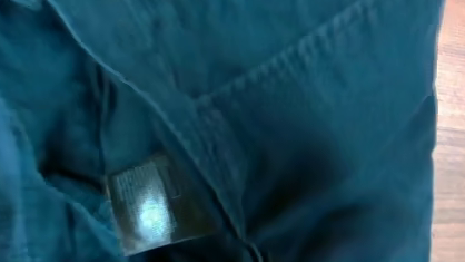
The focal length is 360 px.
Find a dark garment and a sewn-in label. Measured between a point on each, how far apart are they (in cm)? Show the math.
Dark garment: at (253, 73), depth ≈ 15.2 cm
Sewn-in label: at (147, 199), depth ≈ 17.4 cm
Offset in the image plane ≈ 7.2 cm
Depth offset = 17.4 − 15.2 = 2.2 cm
Straight-line distance = √(offset in the image plane² + depth offset²) = √(7.2² + 2.2²) = 7.5 cm
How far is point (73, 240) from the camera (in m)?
0.192
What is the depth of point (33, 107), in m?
0.177
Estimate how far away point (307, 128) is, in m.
0.155
